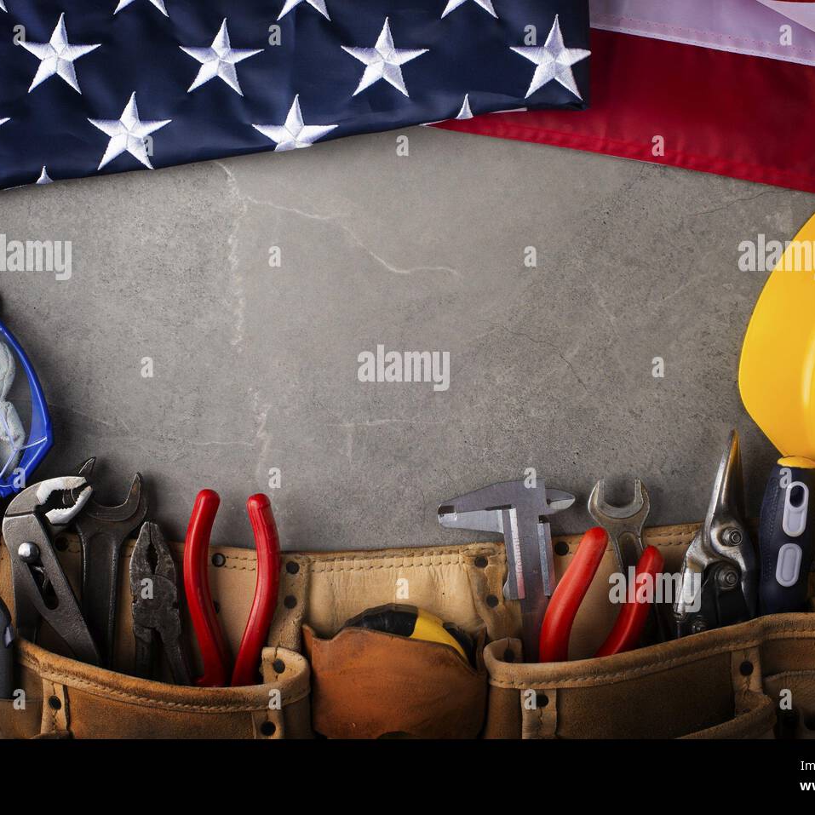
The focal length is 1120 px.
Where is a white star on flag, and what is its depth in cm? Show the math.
Pixel: (384, 61)
Edges: (365, 66), (429, 48)
Size in the image = √((429 − 365)² + (66 − 48)²) = 66 px
Actual size ≈ 4.3 cm
Depth = focal length × actual size ÷ size in the image = 1120 × 4.3 ÷ 66 = 73.0 cm
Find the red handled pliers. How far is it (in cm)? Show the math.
Pixel: (204, 600)
Edges: (218, 494), (229, 682)
Size in the image = √((229 − 218)² + (682 − 494)²) = 188 px
Actual size ≈ 12.0 cm
Depth = focal length × actual size ÷ size in the image = 1120 × 12.0 ÷ 188 = 71.5 cm
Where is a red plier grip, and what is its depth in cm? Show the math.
Pixel: (203, 591)
Edges: (198, 494), (211, 686)
Size in the image = √((211 − 198)² + (686 − 494)²) = 192 px
Actual size ≈ 12.3 cm
Depth = focal length × actual size ÷ size in the image = 1120 × 12.3 ÷ 192 = 71.8 cm
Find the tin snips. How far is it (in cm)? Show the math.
Pixel: (720, 557)
Edges: (708, 628), (737, 433)
Size in the image = √((737 − 708)² + (628 − 433)²) = 197 px
Actual size ≈ 12.6 cm
Depth = focal length × actual size ÷ size in the image = 1120 × 12.6 ÷ 197 = 71.6 cm
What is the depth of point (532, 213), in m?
0.753
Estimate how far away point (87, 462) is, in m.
0.746
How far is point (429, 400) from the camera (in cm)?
75.7
